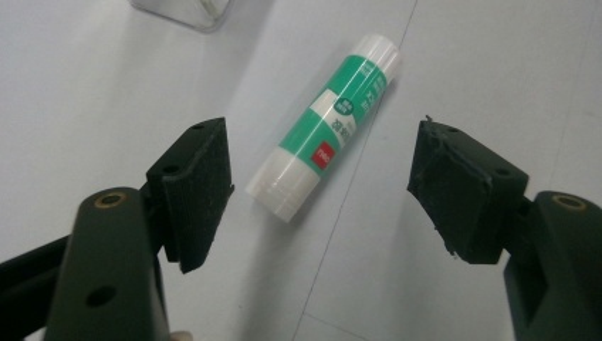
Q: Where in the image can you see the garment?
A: I can't find the garment in this picture.
